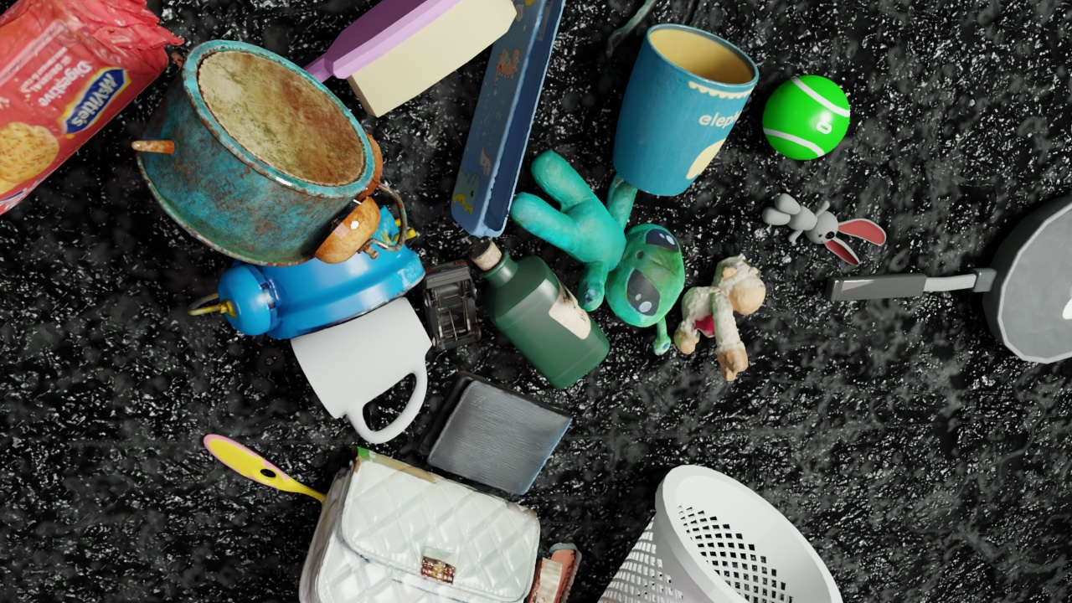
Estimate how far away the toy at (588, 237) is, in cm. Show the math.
Edges: (532, 162), (670, 339)
True size ≈ 17.9 cm
Apparent size = √((670 - 532)² + (339 - 162)²) = 224 px
Focal length ≈ 770 px
Distance from the camera = focal length · true size / apparent size = 770 · 17.9 / 224 = 61.5 cm
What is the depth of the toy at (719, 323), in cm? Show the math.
Edges: (754, 267), (725, 380)
True size ≈ 10.2 cm
Apparent size = √((754 - 725)² + (380 - 267)²) = 117 px
Distance from the camera = focal length · true size / apparent size = 770 · 10.2 / 117 = 67.1 cm
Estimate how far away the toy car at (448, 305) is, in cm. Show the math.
Edges: (440, 264), (459, 346)
True size ≈ 6.7 cm
Apparent size = √((459 - 440)² + (346 - 264)²) = 84 px
Distance from the camera = focal length · true size / apparent size = 770 · 6.7 / 84 = 61.4 cm
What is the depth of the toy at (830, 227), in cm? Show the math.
Edges: (773, 202), (884, 243)
True size ≈ 10.4 cm
Apparent size = √((884 - 773)² + (243 - 202)²) = 118 px
Distance from the camera = focal length · true size / apparent size = 770 · 10.4 / 118 = 67.9 cm
